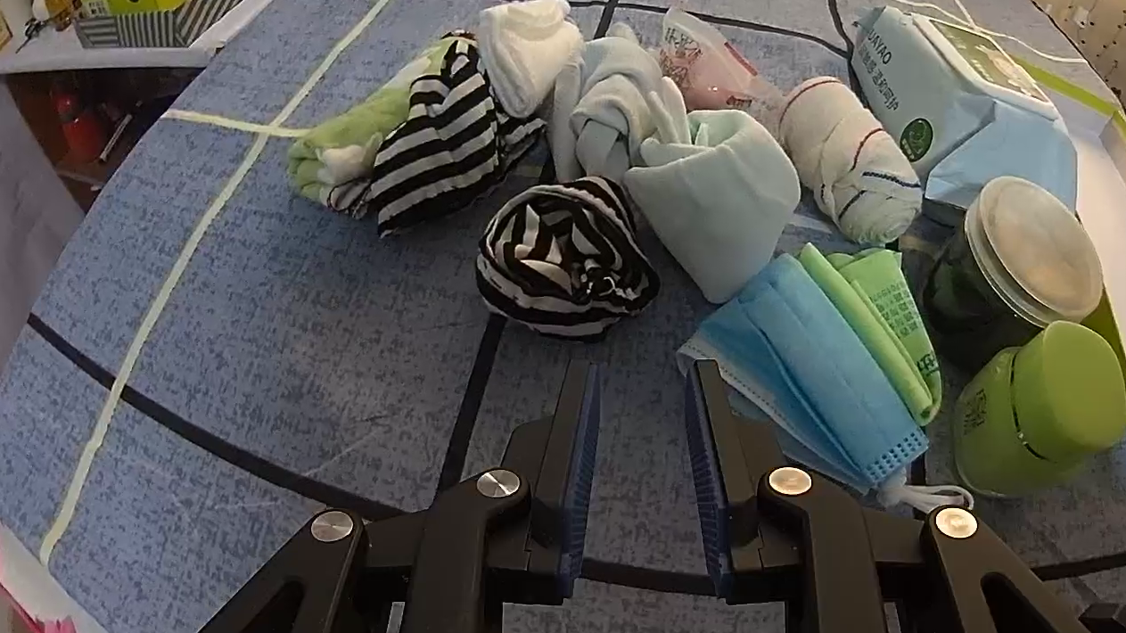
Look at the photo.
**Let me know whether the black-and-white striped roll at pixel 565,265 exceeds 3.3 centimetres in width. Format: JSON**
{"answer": true}

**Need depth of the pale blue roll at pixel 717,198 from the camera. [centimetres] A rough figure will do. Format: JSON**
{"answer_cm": 18}

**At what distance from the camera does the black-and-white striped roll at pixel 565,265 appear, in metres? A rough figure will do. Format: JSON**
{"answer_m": 0.19}

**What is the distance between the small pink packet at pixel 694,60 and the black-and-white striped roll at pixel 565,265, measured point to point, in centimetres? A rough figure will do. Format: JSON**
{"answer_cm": 12}

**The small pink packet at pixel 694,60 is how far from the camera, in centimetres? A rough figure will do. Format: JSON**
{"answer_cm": 24}

